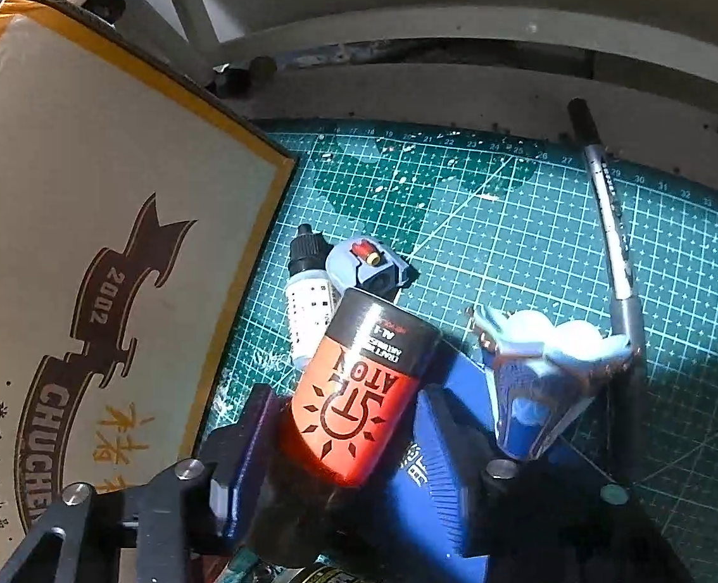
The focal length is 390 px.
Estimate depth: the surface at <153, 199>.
About 0.115 m.

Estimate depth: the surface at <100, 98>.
About 0.087 m.

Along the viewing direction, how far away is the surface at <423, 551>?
About 0.088 m.

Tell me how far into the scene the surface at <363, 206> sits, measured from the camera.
About 0.135 m.

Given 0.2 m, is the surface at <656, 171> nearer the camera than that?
Yes.

